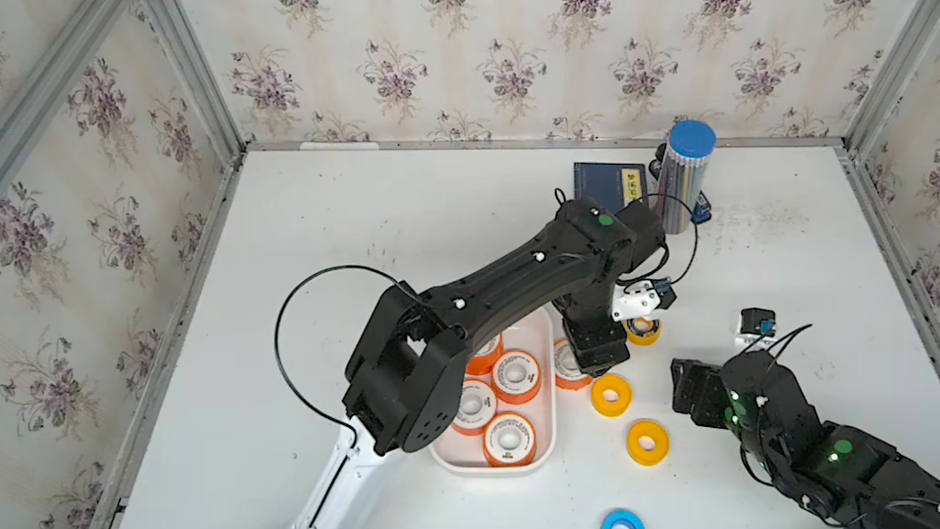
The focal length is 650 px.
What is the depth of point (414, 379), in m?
0.54
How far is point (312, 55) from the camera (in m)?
1.13
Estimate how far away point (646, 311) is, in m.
0.83
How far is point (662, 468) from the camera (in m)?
0.86
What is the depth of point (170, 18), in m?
1.02
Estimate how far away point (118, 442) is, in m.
0.92
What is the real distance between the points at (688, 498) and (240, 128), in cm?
99.3
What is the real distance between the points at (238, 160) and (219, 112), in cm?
10.3
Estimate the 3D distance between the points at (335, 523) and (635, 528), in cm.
37.8
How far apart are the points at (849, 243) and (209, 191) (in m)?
1.14
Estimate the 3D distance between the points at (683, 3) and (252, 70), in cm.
74.4
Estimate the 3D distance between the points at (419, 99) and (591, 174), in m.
0.34
